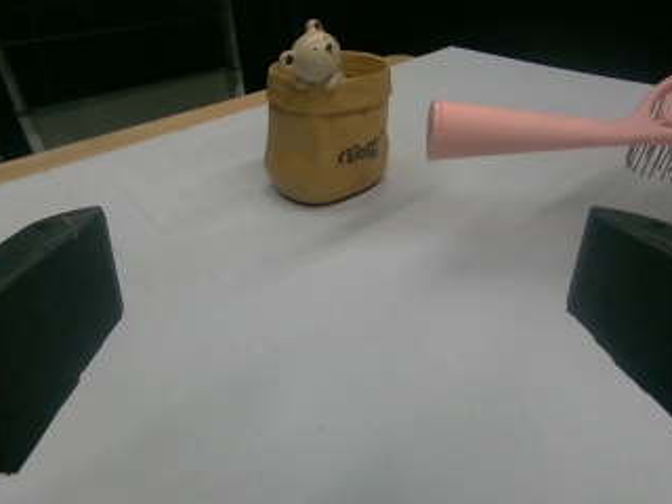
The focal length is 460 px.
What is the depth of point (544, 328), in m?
0.203
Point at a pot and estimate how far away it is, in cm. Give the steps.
Pixel: (328, 131)
Edges: (270, 126), (385, 129)
Span in the image = sqrt((385 - 270)^2 + (129 - 126)^2) = 115 px
Physical span: about 7.3 cm
Distance = focal length * physical span / span in the image = 460 * 7.3 / 115 = 29.2 cm
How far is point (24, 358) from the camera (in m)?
0.063
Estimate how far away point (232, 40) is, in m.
1.719
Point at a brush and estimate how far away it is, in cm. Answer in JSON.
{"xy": [612, 131], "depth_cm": 21.6}
